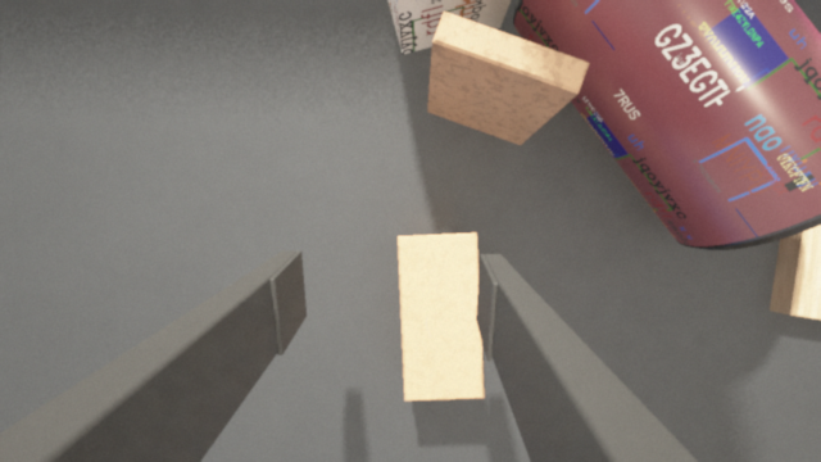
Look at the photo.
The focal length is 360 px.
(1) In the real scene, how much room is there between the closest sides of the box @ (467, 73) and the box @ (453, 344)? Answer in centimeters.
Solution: 4.7
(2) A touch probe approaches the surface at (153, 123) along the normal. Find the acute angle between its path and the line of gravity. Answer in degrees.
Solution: 0
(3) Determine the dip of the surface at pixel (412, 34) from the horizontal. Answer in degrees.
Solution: 90
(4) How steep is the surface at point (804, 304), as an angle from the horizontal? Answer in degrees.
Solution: 0
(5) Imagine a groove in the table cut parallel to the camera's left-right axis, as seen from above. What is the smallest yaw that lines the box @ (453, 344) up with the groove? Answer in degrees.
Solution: 87
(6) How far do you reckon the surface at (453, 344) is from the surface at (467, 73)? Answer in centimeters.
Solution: 10.0
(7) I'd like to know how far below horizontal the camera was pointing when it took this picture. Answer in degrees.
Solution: 88
